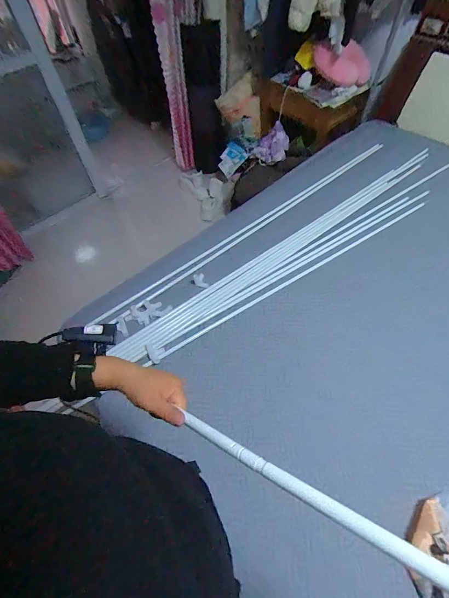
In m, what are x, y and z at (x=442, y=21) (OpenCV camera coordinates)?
(1.021, -1.306, 1.433)

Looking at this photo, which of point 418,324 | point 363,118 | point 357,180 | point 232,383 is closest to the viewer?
point 232,383

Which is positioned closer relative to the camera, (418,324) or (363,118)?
(418,324)

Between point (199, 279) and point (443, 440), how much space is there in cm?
90.8

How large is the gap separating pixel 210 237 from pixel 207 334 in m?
0.46

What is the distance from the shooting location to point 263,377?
971mm

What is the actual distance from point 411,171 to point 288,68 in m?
0.92

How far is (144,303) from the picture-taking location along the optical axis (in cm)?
111.1

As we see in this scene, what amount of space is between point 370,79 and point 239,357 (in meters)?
1.64

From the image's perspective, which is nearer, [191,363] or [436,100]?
[191,363]

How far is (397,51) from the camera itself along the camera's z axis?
61.39 inches

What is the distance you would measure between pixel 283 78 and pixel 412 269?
137.8cm

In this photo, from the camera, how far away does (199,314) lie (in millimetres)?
1080

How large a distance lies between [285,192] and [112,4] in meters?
1.87

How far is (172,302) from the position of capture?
43.62 inches

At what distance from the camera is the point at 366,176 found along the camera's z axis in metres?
1.45

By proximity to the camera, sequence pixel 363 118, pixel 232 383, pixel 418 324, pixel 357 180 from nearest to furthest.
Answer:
pixel 232 383, pixel 418 324, pixel 357 180, pixel 363 118

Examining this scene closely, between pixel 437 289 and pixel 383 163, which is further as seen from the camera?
pixel 383 163

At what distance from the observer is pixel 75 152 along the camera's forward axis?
2233 mm

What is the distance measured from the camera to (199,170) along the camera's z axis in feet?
7.52

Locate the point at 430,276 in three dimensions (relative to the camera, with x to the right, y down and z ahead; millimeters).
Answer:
(780, -86, 1159)

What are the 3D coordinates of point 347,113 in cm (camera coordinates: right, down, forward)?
(68.9, -104.2, 171.3)

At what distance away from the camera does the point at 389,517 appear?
2.481ft
